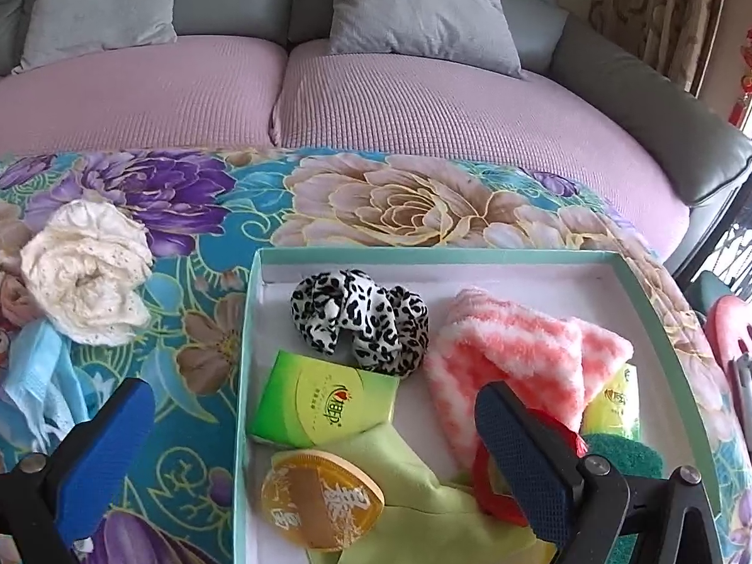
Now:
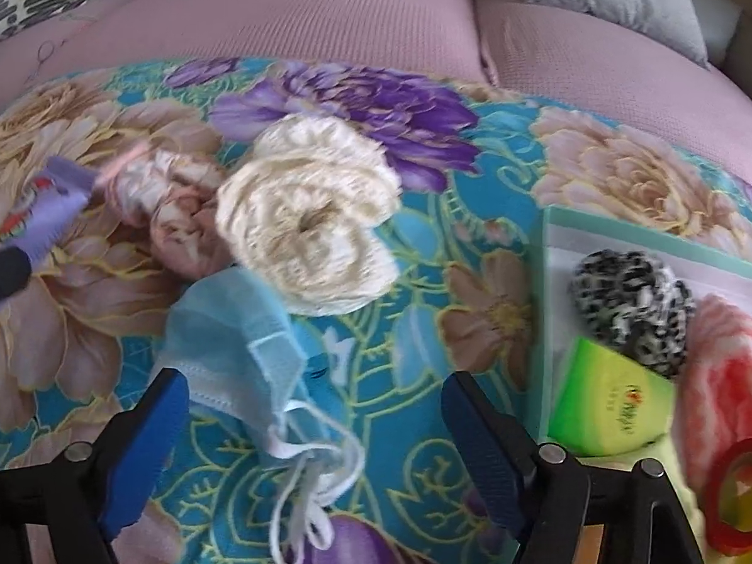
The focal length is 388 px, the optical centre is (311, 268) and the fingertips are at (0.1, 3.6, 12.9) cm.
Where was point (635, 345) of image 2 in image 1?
[352, 350]
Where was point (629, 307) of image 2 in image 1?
[319, 320]
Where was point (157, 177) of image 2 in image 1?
out of view
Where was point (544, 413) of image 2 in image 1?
[238, 416]
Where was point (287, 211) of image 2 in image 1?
[67, 274]
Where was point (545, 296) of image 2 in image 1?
[244, 325]
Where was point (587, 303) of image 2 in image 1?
[298, 323]
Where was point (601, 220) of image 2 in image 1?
[327, 250]
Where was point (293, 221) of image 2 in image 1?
[71, 282]
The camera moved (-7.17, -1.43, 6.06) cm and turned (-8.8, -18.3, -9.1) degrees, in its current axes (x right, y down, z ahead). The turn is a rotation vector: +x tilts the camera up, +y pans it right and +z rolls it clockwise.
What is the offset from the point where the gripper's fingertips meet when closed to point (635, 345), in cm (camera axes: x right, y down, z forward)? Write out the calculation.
Same point in image 1: (352, 350)
Lens distortion: too large to triangulate
Estimated depth ≈ 12.9 cm
Right of the camera ≈ 14.9 cm
Down from the camera ≈ 3.5 cm
From the fingertips = (right, down, depth) - fingertips = (14.9, 3.5, 12.9) - (0.1, 3.6, 12.9) = (14.8, -0.1, 0.0) cm
Between the fingers? no
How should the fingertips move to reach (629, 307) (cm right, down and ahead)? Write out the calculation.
Same point in image 1: (319, 320)
Lens distortion: too large to triangulate
Estimated depth ≈ 12.1 cm
Right of the camera ≈ 13.3 cm
Down from the camera ≈ 1.6 cm
From the fingertips = (right, down, depth) - fingertips = (13.3, 1.6, 12.1) - (0.1, 3.6, 12.9) = (13.2, -2.0, -0.8) cm
Between the fingers? no
